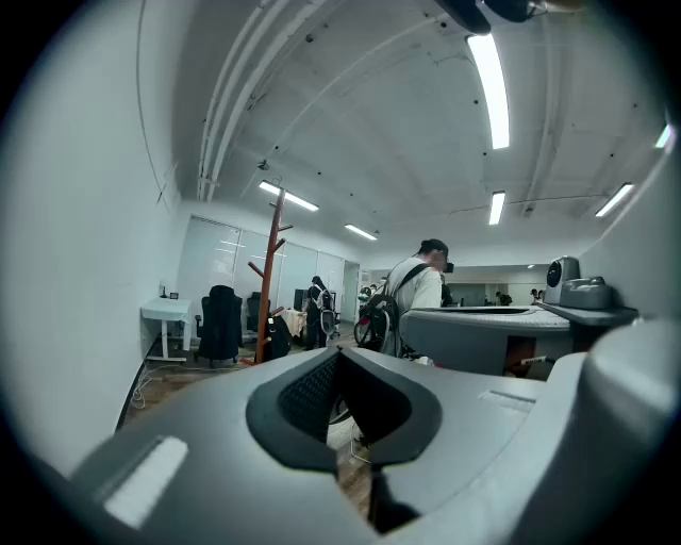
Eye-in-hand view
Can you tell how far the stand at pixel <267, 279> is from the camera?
0.60 m
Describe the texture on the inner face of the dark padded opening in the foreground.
It has a mesh-like pattern of small, closely spaced dots.
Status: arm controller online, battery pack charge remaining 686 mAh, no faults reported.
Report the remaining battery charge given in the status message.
686 mAh
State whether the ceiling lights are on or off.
The ceiling lights are on.
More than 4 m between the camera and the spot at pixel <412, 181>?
no
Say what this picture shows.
A fisheye view of an office-like room shows grey equipment with a dark padded opening in the foreground, a person in a dark cap, a wooden coat rack, chairs and a small white desk.
